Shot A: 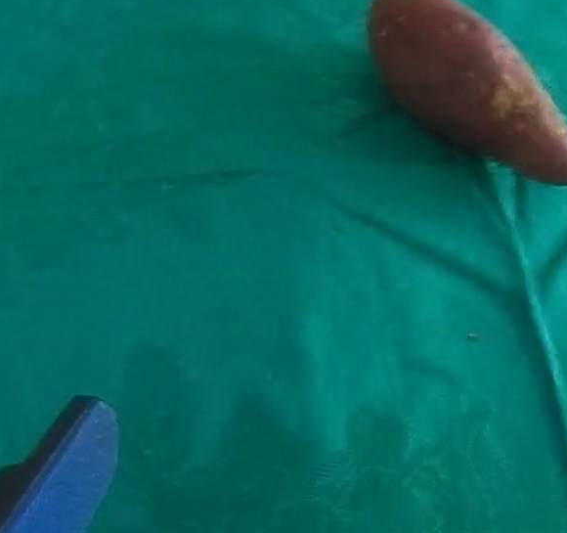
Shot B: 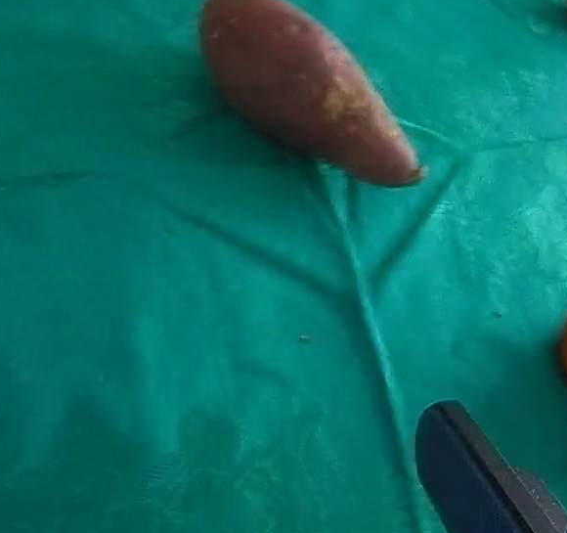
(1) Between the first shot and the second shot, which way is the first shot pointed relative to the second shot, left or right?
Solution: left
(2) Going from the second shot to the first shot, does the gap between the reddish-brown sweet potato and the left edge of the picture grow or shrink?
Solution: grow
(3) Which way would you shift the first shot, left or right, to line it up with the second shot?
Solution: left
